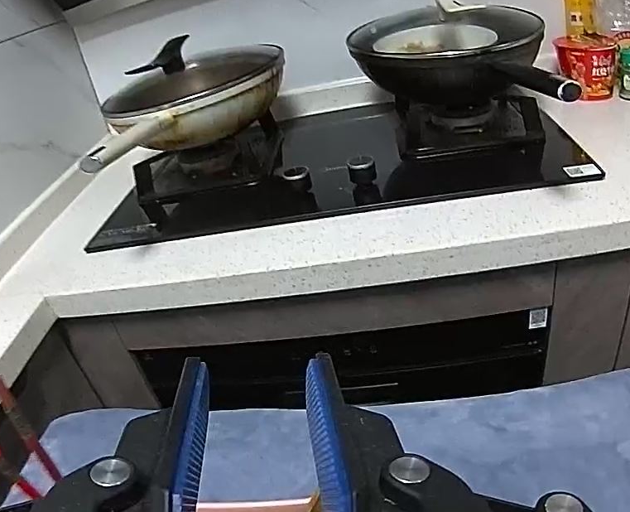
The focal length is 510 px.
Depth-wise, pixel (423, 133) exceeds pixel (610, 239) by 24.9cm.
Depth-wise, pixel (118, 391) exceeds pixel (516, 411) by 34.3cm.
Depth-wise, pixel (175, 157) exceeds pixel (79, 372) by 18.0cm.
